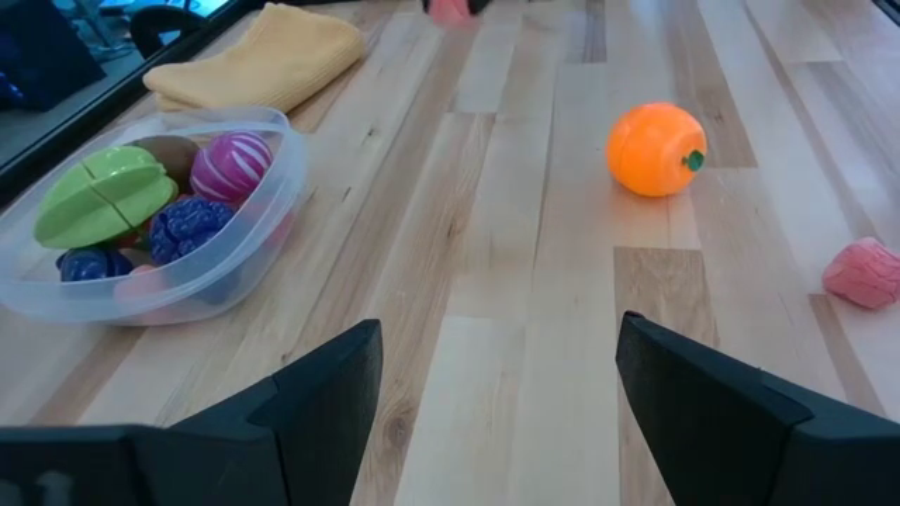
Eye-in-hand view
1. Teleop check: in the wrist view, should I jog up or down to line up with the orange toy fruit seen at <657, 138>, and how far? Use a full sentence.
Seen from the wrist camera, the orange toy fruit seen at <657, 138> sits off the gripper axis vertically, at 3.1 cm up.
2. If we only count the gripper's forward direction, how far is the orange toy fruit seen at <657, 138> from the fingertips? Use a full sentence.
Ignoring sideways offset, the orange toy fruit seen at <657, 138> is ahead of the fingertips along the gripper's axis by 17.1 cm.
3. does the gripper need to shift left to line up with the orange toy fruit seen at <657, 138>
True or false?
false
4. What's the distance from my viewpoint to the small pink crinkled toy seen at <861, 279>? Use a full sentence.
The scene depth at the small pink crinkled toy seen at <861, 279> is 20.9 cm.
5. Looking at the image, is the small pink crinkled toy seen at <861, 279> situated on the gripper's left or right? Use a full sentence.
For alignment with the small pink crinkled toy seen at <861, 279>, the direction of travel is right.
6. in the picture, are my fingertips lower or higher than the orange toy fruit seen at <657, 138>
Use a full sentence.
The fingertips are lower in the picture.
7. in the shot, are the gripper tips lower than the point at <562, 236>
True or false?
True.
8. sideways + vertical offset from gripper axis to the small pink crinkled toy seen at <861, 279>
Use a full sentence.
The alignment correction needed for the small pink crinkled toy seen at <861, 279> in the gripper's own frame is 17.8 cm right and 2.5 cm down.
